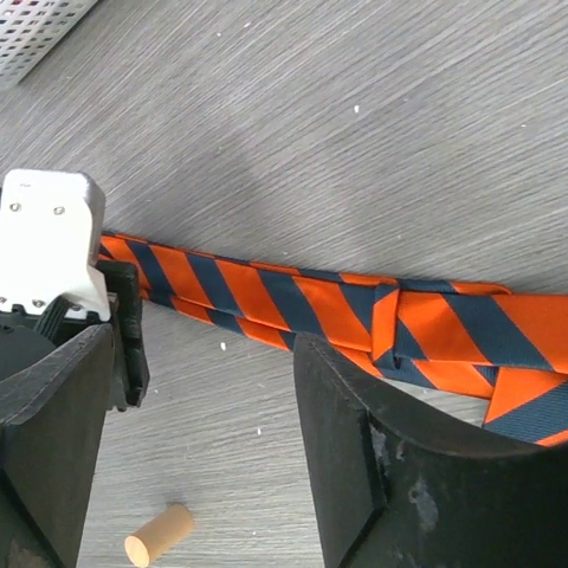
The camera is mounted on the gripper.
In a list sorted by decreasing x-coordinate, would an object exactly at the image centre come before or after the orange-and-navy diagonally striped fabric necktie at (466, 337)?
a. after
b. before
a
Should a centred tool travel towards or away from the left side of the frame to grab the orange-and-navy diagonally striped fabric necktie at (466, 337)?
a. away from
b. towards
a
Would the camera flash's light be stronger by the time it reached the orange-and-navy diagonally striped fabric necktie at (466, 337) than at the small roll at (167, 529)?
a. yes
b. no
a
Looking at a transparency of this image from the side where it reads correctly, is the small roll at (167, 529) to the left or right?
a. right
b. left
b
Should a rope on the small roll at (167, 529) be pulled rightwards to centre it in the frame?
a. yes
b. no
a
